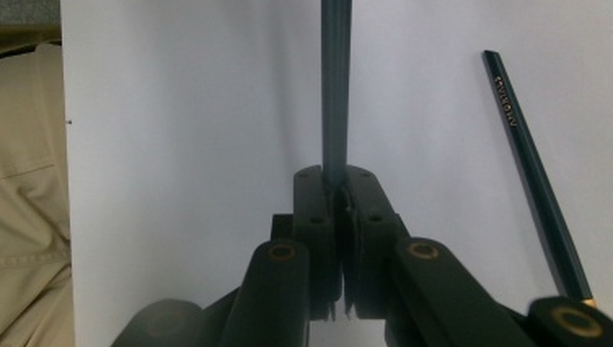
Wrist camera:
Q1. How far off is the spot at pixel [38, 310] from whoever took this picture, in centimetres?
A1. around 24.3 centimetres

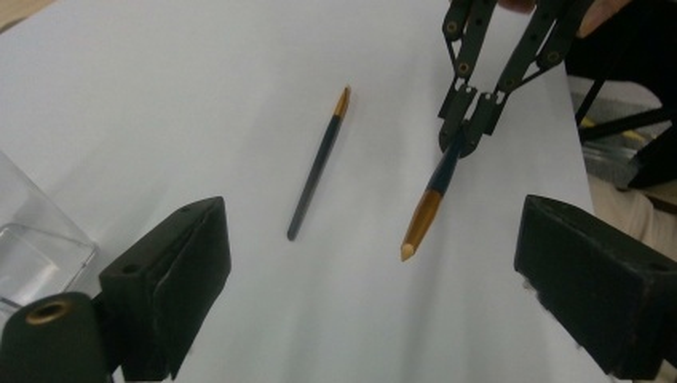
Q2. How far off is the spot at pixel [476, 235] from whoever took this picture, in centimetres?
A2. around 23.0 centimetres

